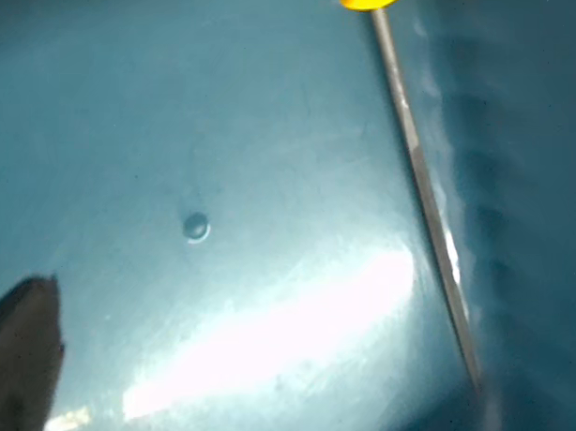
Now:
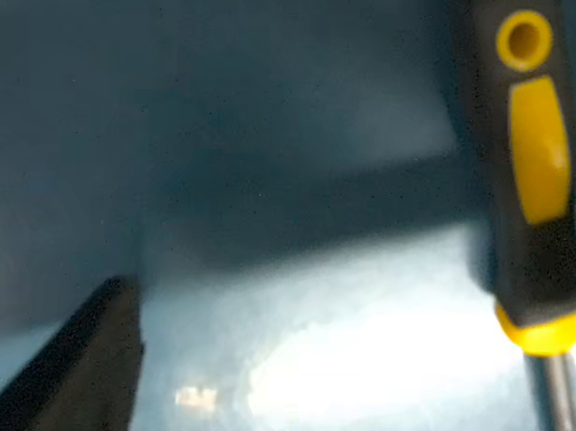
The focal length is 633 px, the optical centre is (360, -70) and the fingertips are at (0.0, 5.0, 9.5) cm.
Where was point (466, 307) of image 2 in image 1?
out of view
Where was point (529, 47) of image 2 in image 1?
out of view
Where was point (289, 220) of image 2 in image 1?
out of view
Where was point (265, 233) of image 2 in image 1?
out of view
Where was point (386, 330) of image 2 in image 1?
[259, 6]
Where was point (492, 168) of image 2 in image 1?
out of view
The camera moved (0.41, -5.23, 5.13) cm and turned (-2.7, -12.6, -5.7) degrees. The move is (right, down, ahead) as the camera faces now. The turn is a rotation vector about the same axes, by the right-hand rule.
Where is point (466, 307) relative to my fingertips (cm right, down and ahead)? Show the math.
Same point in image 1: out of view, so can't triangulate
Estimated depth ~ 10.9 cm
Right of the camera ~ 1.8 cm
Down from the camera ~ 6.1 cm
From the fingertips = (right, down, depth) - fingertips = (1.8, 6.1, 10.9) - (0.0, 5.0, 9.5) = (1.8, 1.1, 1.4) cm
Would the fingertips close on that exact spot? maybe
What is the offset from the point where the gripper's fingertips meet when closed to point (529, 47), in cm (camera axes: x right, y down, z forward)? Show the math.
Same point in image 1: out of view, so can't triangulate
Estimated depth ~ 9.3 cm
Right of the camera = (x - centre x) * depth / focal length = (529 - 360) * 9.3 / 633 = 2.5 cm
Down from the camera = (y - centre y) * depth / focal length = (47 - (-70)) * 9.3 / 633 = 1.7 cm
From the fingertips = (right, down, depth) - fingertips = (2.5, 1.7, 9.3) - (0.0, 5.0, 9.5) = (2.5, -3.3, -0.2) cm
Would the fingertips close on that exact spot? no
